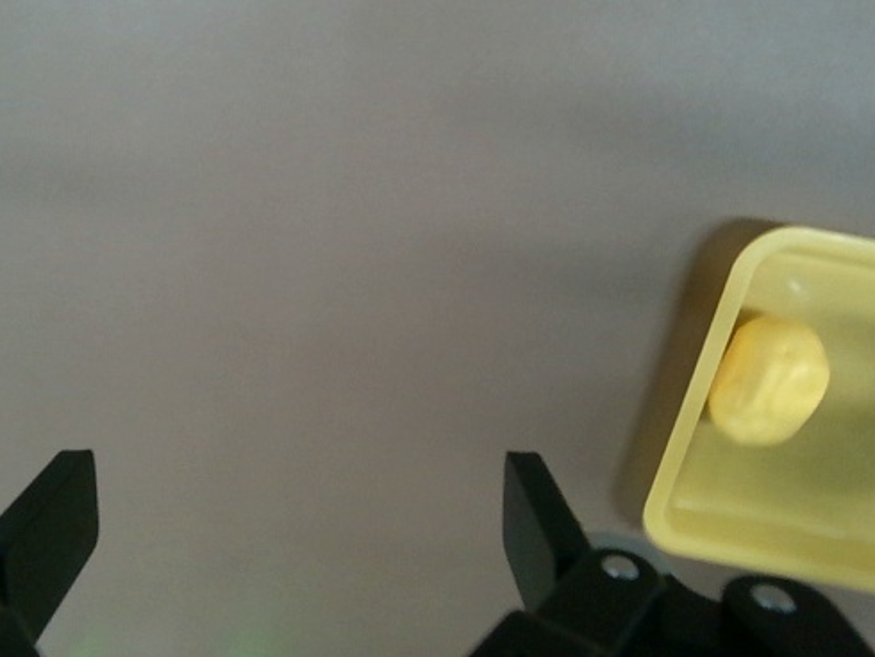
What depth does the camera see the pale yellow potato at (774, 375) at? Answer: ~445 millimetres.
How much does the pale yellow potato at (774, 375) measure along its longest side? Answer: ~89 millimetres.
